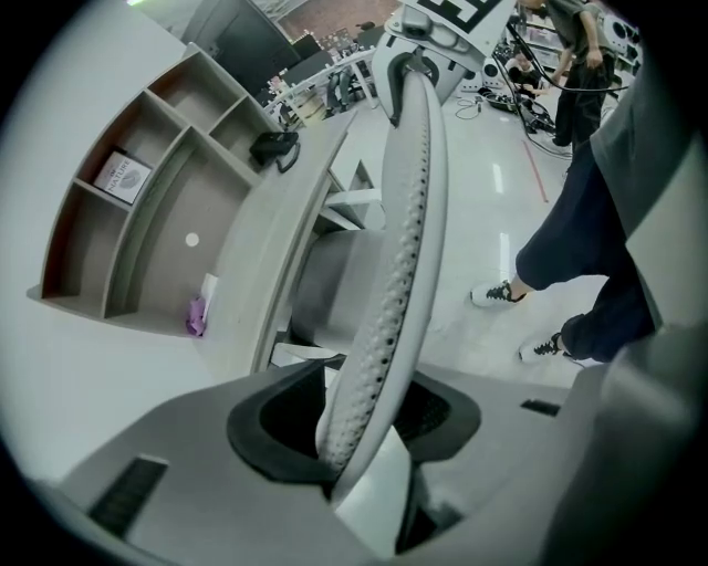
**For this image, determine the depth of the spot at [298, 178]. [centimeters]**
44.1

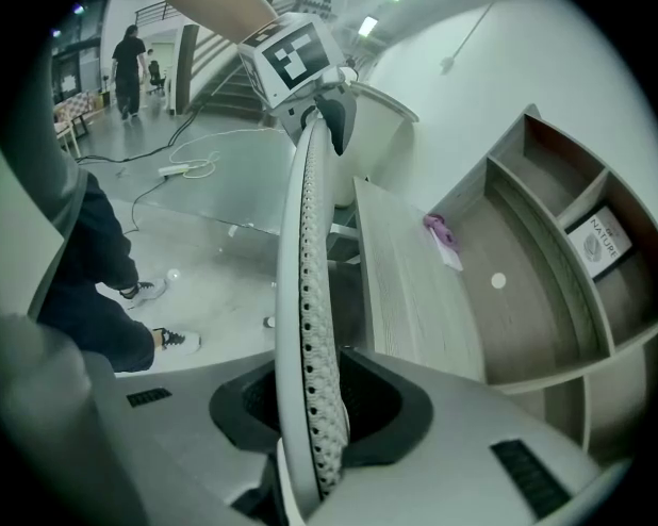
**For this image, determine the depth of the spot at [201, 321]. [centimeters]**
68.9

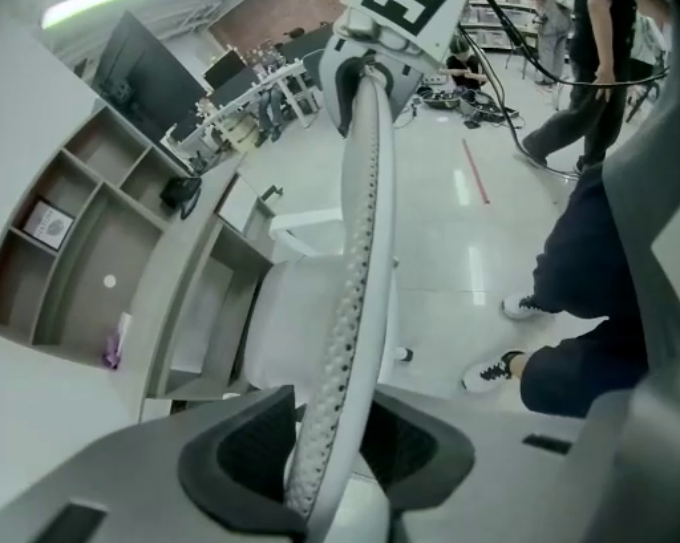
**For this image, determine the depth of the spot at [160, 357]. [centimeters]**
41.4

